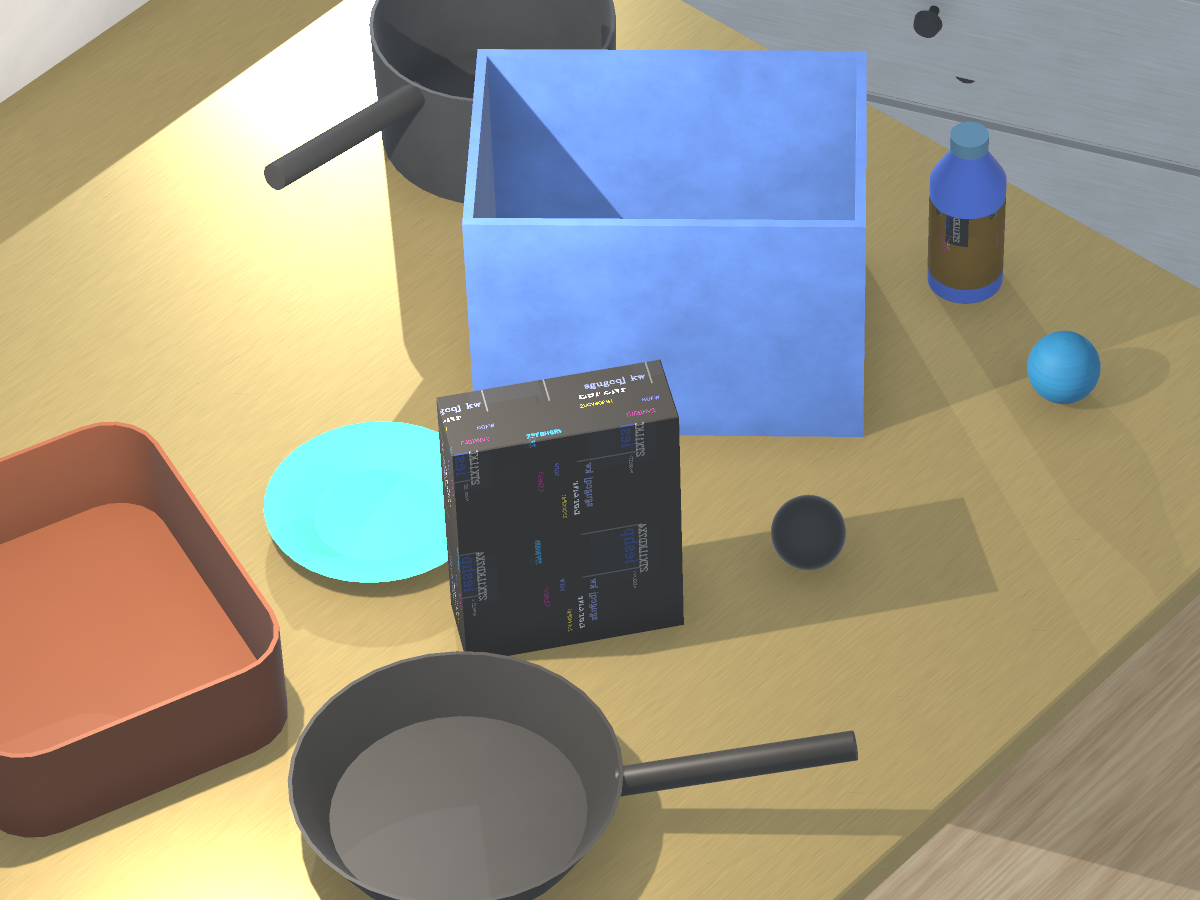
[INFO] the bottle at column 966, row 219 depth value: 12.7 ft
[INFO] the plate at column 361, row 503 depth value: 12.4 ft
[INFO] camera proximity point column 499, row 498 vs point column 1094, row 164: point column 499, row 498
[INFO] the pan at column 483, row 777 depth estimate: 11.8 ft
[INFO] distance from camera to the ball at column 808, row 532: 12.1 ft
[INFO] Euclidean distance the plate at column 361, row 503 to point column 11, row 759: 1.3 ft
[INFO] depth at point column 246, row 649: 12.1 ft
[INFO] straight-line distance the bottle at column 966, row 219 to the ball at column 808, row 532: 1.1 ft
